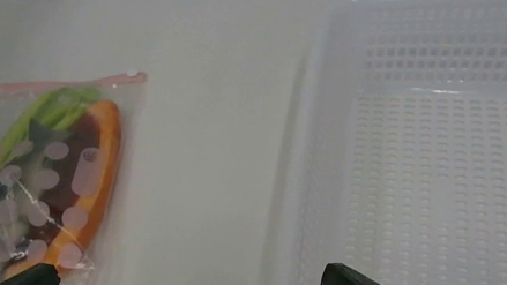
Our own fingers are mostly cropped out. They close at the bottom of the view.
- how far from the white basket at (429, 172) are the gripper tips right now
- 15.0in, roughly.
